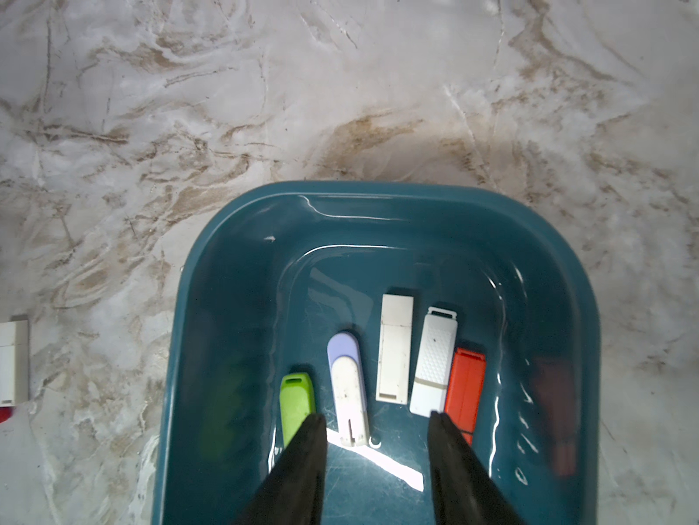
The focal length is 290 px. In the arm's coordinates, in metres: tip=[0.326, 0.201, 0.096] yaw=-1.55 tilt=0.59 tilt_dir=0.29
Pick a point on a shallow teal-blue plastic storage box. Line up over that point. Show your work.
Shallow teal-blue plastic storage box: at (295, 259)
Where the gripper would land: (403, 372)
Error right in the picture ≈ -0.066 m
Error up in the picture ≈ 0.059 m
Picture right, in the arm's axes = (cos(yaw), sin(yaw)) = (cos(-1.55), sin(-1.55)) = (0.021, -1.000)
Picture up, in the arm's axes = (-sin(yaw), cos(yaw)) = (1.000, 0.021)
Move = error right × picture right + error up × picture up = -0.066 × (0.021, -1.000) + 0.059 × (1.000, 0.021) = (0.058, 0.067) m
New position = tip + move = (0.326, 0.201) + (0.058, 0.067) = (0.384, 0.268) m
Length of the move = √(0.058² + 0.067²) = 0.089 m
Already lined up (within 0.02 m)? 0.089 ≥ 0.02, so no
